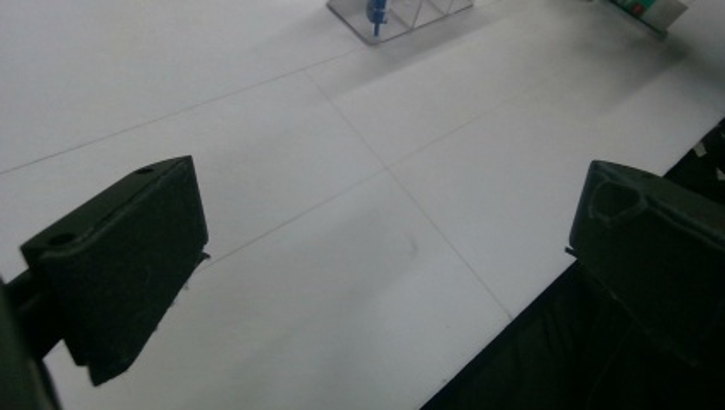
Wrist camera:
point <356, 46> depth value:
27.0 cm
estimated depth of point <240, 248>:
18.1 cm
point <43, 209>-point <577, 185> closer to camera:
point <43, 209>
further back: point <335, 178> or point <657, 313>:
point <335, 178>
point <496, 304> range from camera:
19.4 cm
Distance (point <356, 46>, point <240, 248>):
17.2 cm
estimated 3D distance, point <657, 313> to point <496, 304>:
13.2 cm
